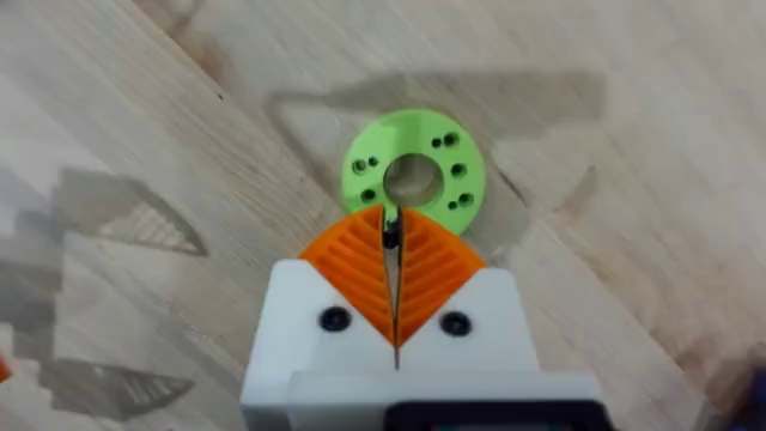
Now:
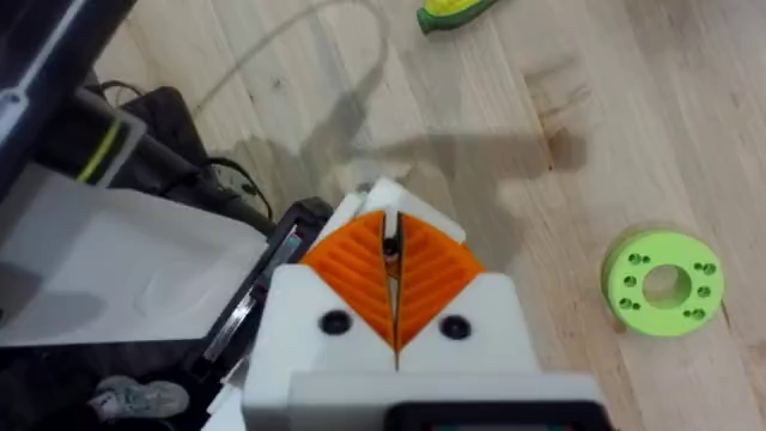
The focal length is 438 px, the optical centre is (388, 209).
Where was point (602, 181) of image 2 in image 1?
[292, 89]
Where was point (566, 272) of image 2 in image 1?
[309, 216]
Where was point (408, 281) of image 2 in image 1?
on the gripper
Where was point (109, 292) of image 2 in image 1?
out of view
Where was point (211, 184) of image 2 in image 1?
out of view
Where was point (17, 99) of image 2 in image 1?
out of view
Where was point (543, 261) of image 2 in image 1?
[276, 215]
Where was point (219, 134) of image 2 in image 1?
out of view
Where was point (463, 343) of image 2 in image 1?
on the gripper
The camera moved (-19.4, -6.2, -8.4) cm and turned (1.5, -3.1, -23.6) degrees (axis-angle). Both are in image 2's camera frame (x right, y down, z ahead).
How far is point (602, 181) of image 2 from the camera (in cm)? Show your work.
Same point in image 1: (292, 89)
Lens distortion: small
Corrected for the turn = (292, 89) rotated by (-1.5, 3.1, 23.6) degrees = (369, 79)
Shift in x = 369 − 602 = -233 px
Pixels from centre = 369 − 388 = -19 px
Depth = (focal length × move right − pixels from centre × move ahead) ÷ shift = (438 × (-19.4) − (-19) × (-8.4)) ÷ (-233) = (-8497.2 − 159.6) ÷ (-233) = -8656.8 ÷ (-233) = 37.2 cm
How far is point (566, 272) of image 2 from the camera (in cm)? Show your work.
Same point in image 1: (309, 216)
Lens distortion: small
Corrected for the turn = (309, 216) rotated by (-1.5, 3.1, 23.6) degrees = (334, 200)
Shift in x = 334 − 566 = -232 px
Pixels from centre = 334 − 388 = -54 px
Depth = (focal length × move right − pixels from centre × move ahead) ÷ shift = (438 × (-19.4) − (-54) × (-8.4)) ÷ (-232) = (-8497.2 − 453.6) ÷ (-232) = -8950.8 ÷ (-232) = 38.6 cm
